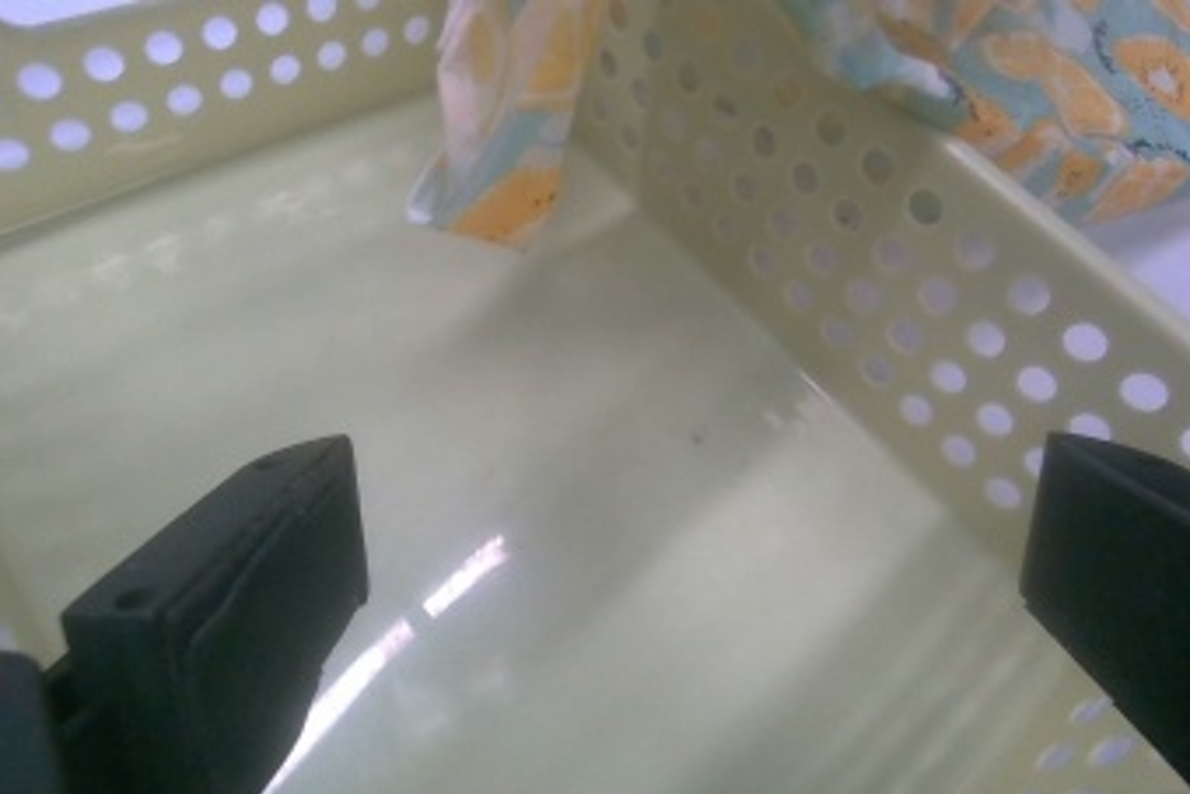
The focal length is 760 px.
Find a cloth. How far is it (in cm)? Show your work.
Location: (502, 166)
Endpoints: (438, 100), (569, 125)
Span in the image = sqrt((569 - 438)^2 + (125 - 100)^2) = 133 px
Actual span: about 2.7 cm
Distance = focal length * actual span / span in the image = 760 * 2.7 / 133 = 15.4 cm
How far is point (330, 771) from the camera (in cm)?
15.8
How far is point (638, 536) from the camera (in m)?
0.195
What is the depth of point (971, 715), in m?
0.187
